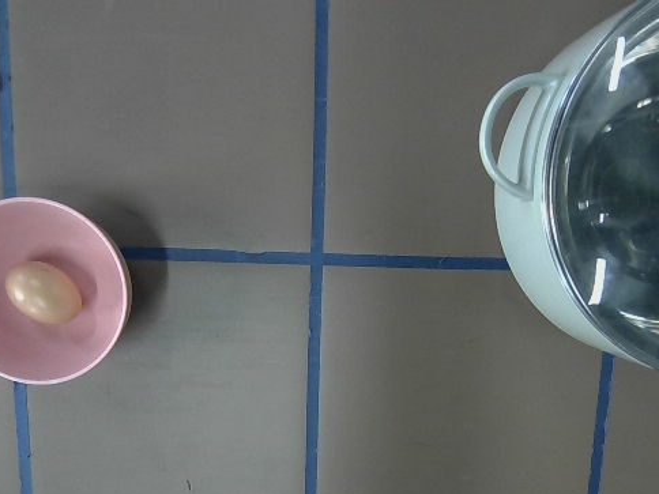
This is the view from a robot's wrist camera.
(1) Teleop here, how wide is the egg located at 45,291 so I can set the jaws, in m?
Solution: About 0.057 m
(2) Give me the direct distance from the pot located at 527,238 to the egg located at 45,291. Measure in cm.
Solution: About 35.6 cm
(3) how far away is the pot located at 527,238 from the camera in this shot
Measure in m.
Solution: About 0.408 m
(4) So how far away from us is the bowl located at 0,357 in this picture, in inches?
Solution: About 18.3 in
